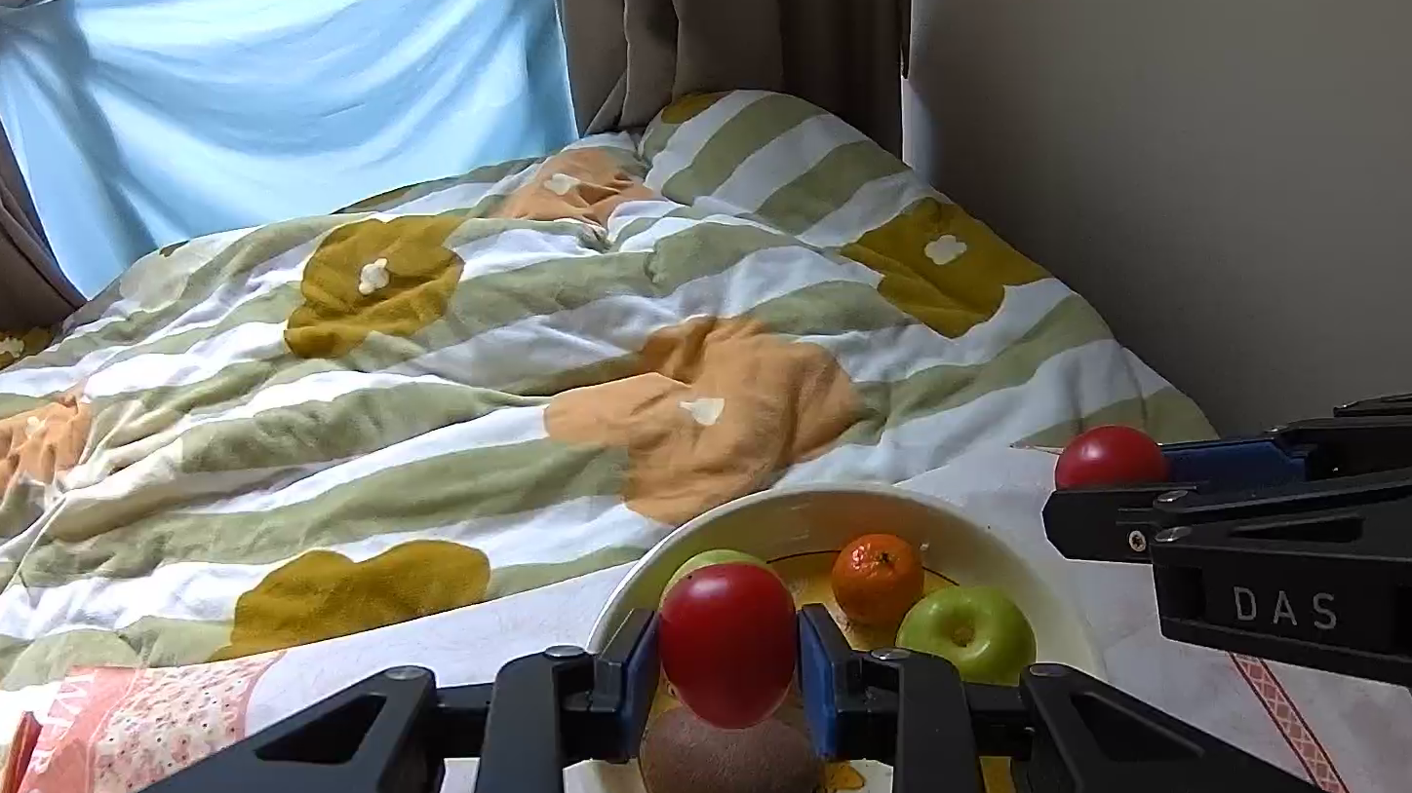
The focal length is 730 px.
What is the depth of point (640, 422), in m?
0.645
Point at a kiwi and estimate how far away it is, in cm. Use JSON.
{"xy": [731, 769], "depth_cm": 22.5}
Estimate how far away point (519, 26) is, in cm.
115.1
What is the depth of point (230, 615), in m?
0.535
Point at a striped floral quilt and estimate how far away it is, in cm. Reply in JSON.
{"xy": [507, 369], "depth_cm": 71.8}
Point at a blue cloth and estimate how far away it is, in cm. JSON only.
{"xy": [283, 67], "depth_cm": 101.5}
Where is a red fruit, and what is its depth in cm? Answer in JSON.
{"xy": [730, 642], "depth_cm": 14.0}
